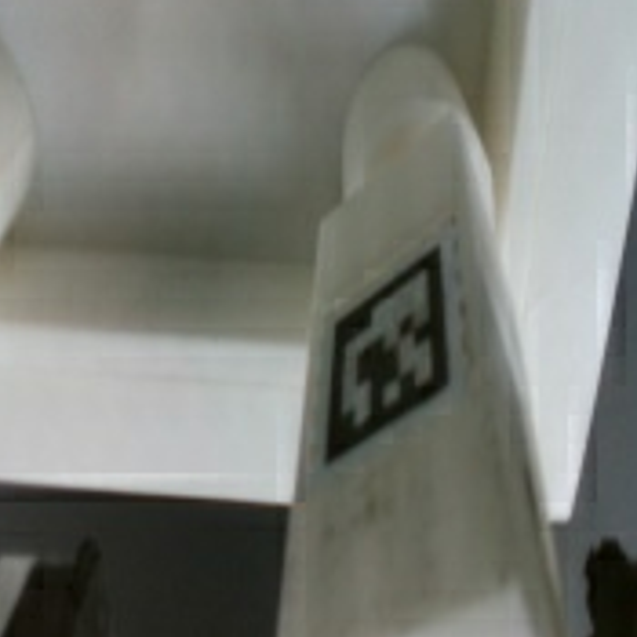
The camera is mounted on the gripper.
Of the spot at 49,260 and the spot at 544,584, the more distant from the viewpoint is the spot at 49,260.
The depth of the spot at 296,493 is 3.6 inches.
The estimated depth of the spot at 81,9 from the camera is 5.7 inches.
